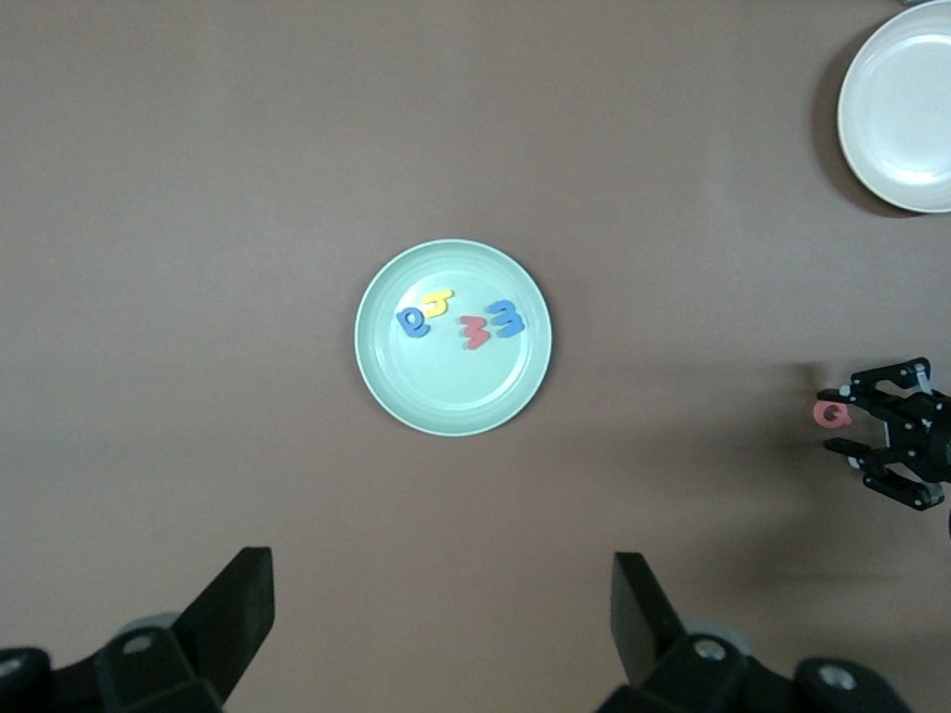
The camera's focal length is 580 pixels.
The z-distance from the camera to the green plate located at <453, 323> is 59.8cm.
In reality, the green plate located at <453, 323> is 19.8cm wide.
